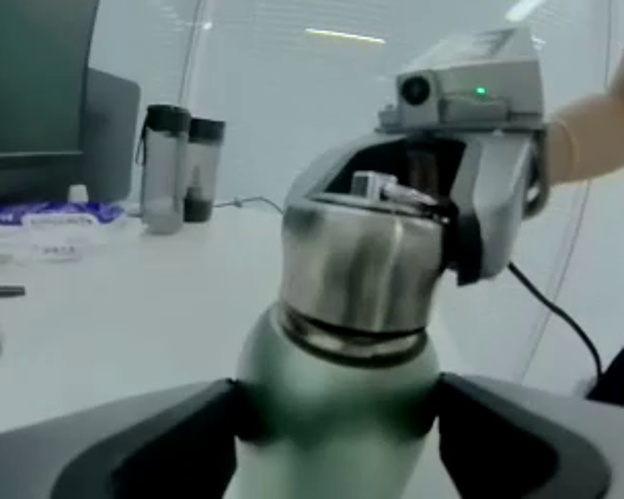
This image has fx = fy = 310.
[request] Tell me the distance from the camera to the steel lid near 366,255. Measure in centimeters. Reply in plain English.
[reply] About 8.3 centimeters.
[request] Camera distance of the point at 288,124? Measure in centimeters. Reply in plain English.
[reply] That's 75.8 centimeters.
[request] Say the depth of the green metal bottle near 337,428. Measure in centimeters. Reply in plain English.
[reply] About 8.8 centimeters from the camera.
